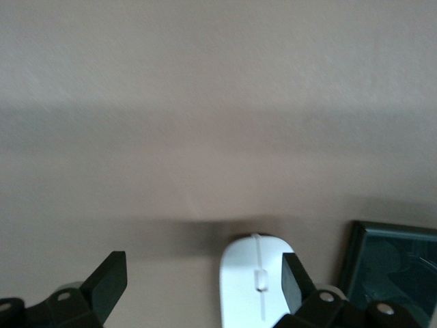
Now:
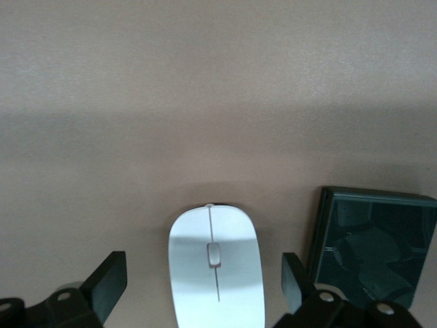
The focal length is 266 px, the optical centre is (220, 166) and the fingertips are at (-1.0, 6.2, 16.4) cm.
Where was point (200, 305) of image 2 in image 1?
[247, 323]
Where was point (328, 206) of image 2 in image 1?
[359, 240]
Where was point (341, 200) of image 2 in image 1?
[372, 236]
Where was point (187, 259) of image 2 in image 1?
[237, 283]
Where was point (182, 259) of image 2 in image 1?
[232, 283]
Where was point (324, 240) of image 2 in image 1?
[355, 270]
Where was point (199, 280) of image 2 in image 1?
[247, 302]
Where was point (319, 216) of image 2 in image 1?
[351, 248]
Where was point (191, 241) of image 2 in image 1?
[241, 267]
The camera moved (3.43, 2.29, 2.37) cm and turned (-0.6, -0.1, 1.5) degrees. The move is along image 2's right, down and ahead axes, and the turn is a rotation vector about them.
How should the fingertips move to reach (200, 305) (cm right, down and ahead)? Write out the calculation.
Same point in image 1: (247, 323)
Lens distortion: small
Corrected for the turn = (247, 323) rotated by (0.6, 0.1, -1.5) degrees = (251, 319)
Disparity in x = 251 - 200 = 51 px
Pixels from centre = 251 - 220 = 31 px
Depth = (focal length × move right - pixels from centre × move ahead) / disparity = (266 × 3.43 - 31 × 2.37) / 51 = (912.38 - 73.47) / 51 = 838.91 / 51 = 16.4 cm
Right of the camera = (x - centre x) × depth / focal length = (200 - 220) × 16.4 / 266 = -1.2 cm
Down from the camera = (y - centre y) × depth / focal length = (305 - 166) × 16.4 / 266 = 8.6 cm
Offset = (right, down, depth) - fingertips = (-1.2, 8.6, 16.4) - (-1.0, 6.2, 16.4) = (-0.2, 2.4, 0.0) cm
Would the fingertips close on that exact spot? no
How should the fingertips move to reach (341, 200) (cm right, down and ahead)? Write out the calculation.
Same point in image 1: (372, 236)
Lens distortion: small
Corrected for the turn = (372, 236) rotated by (0.6, 0.1, -1.5) degrees = (374, 229)
Disparity in x = 374 - 341 = 33 px
Pixels from centre = 374 - 220 = 154 px
Depth = (focal length × move right - pixels from centre × move ahead) / disparity = (266 × 3.43 - 154 × 2.37) / 33 = (912.38 - 364.98) / 33 = 547.4 / 33 = 16.6 cm
Right of the camera = (x - centre x) × depth / focal length = (341 - 220) × 16.6 / 266 = 7.6 cm
Down from the camera = (y - centre y) × depth / focal length = (200 - 166) × 16.6 / 266 = 2.1 cm
Offset = (right, down, depth) - fingertips = (7.6, 2.1, 16.6) - (-1.0, 6.2, 16.4) = (8.6, -4.1, 0.2) cm
Would the fingertips close on that exact spot? no
